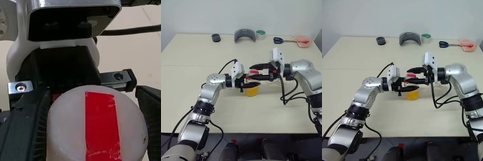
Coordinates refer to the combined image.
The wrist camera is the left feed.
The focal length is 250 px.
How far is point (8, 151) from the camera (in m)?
0.063
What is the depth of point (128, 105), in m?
0.089
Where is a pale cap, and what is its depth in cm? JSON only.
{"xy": [95, 134], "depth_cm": 7.9}
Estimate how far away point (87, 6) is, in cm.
10.0
